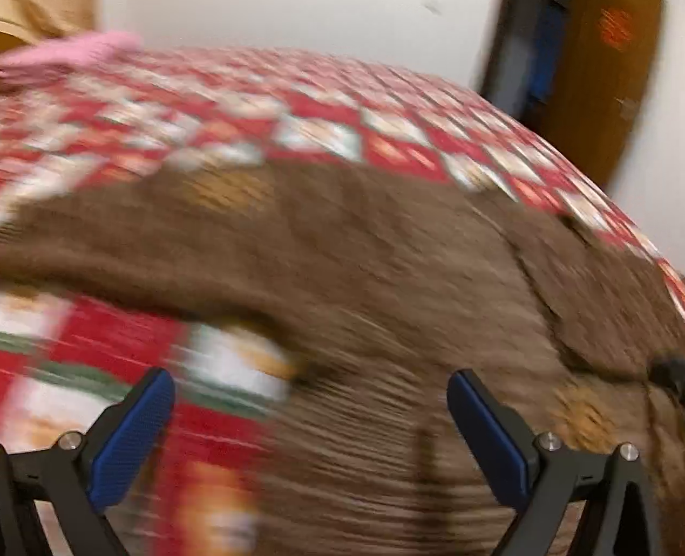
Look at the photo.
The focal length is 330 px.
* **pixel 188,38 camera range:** 1540 millimetres
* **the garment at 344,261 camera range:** 176 millimetres
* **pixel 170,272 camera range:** 151 millimetres
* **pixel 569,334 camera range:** 167 millimetres
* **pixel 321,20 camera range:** 1628 millimetres
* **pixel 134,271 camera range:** 145 millimetres
